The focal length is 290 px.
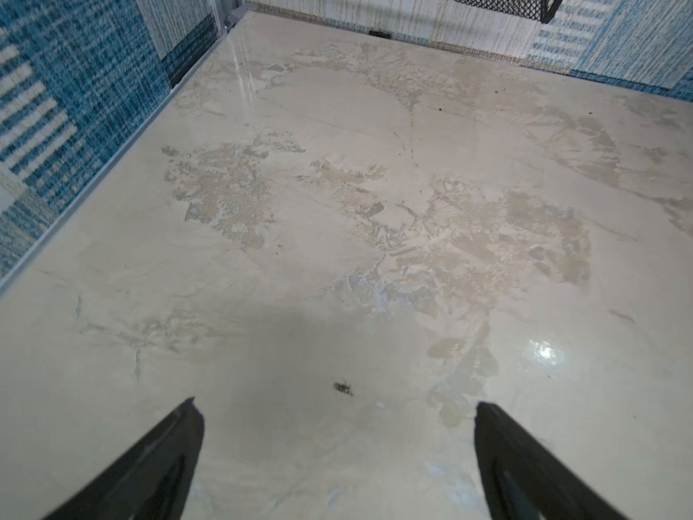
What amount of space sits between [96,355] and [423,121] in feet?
1.152

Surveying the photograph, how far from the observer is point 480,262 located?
0.245 metres

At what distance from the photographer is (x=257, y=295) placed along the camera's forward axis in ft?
0.718

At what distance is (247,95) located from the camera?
1.075 feet

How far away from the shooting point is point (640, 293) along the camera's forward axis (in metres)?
0.240

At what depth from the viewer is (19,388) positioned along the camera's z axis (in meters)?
0.180

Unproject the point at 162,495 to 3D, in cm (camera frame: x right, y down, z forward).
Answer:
(-4.9, 5.9, 7.9)

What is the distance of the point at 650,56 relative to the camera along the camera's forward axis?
1.215ft

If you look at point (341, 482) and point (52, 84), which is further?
point (52, 84)

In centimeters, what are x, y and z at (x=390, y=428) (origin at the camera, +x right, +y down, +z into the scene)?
(2.8, 9.8, 18.5)

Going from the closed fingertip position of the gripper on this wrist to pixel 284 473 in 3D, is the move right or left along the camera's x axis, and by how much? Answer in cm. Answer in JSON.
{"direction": "left", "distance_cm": 3.6}

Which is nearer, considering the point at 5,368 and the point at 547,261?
the point at 5,368

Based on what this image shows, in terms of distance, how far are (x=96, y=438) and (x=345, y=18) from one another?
525 mm

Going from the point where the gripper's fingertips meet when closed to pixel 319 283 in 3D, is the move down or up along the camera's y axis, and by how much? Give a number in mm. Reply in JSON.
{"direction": "up", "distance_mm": 32}

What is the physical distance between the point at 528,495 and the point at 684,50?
560 millimetres

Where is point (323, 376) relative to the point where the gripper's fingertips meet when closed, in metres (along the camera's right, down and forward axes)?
(-0.016, 0.024, 0.100)

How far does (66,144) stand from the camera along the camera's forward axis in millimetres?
263

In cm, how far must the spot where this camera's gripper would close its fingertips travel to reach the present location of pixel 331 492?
10.4

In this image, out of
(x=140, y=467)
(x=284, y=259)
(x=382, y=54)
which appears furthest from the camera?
(x=382, y=54)

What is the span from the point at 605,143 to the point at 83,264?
0.521 metres

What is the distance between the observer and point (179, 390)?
0.186 meters

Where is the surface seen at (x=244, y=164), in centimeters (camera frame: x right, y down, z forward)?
(-9.8, -8.6, 27.9)

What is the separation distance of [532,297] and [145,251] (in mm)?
309

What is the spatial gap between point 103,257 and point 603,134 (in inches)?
20.36

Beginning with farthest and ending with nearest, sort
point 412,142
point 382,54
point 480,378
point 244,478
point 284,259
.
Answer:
point 382,54
point 412,142
point 284,259
point 480,378
point 244,478

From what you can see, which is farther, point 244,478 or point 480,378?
point 480,378

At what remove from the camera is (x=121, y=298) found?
0.211m
